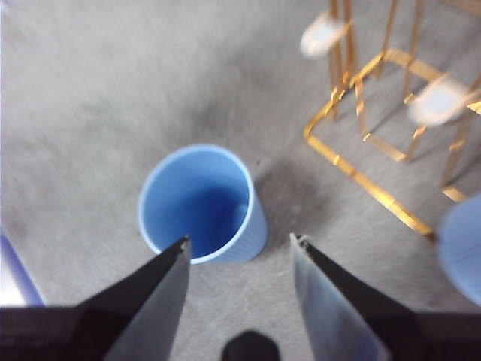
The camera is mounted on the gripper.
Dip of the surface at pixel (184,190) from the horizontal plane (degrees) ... 82 degrees
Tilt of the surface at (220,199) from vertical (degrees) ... 6 degrees
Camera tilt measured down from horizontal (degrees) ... 64 degrees
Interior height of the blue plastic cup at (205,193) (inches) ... 4 in
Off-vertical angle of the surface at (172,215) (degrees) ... 10 degrees
